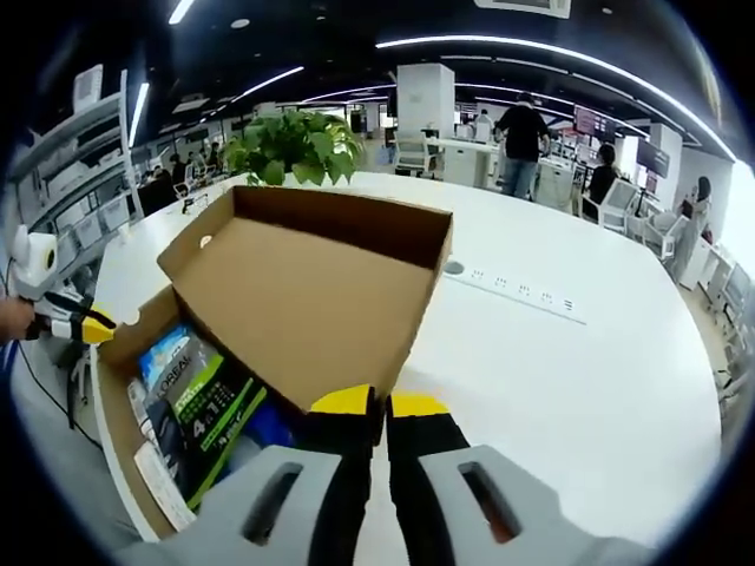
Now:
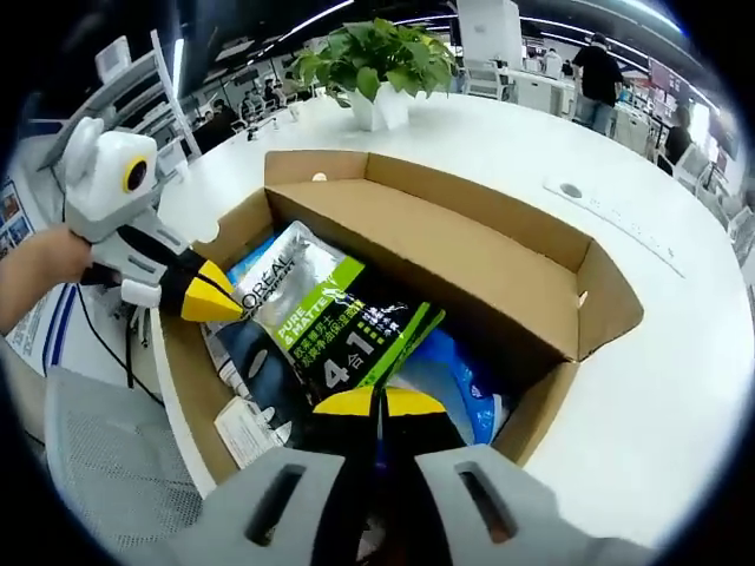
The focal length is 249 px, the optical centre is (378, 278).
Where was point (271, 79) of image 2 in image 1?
[218, 142]
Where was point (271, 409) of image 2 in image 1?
[169, 455]
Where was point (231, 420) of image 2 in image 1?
[145, 457]
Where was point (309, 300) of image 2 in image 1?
[193, 382]
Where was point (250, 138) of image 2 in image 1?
[184, 212]
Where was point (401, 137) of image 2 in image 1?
hidden
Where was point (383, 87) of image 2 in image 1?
[288, 179]
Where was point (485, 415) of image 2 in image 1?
hidden
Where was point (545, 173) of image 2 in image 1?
hidden
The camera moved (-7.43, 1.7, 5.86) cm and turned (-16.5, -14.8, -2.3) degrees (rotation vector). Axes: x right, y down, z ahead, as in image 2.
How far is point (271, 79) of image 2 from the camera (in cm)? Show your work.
Match in image 1: (218, 142)
Lens distortion: too large to triangulate
Depth ≈ 398.5 cm
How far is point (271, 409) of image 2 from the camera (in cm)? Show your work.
Match in image 1: (169, 455)
Lens distortion: too large to triangulate
Depth ≈ 12.5 cm
